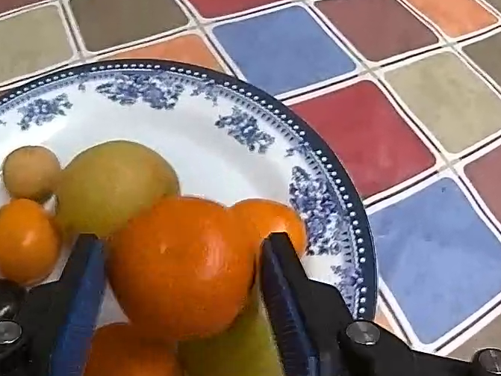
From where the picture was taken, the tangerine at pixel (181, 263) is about 4 in away.
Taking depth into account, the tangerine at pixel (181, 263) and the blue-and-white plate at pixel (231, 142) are 5 in apart.
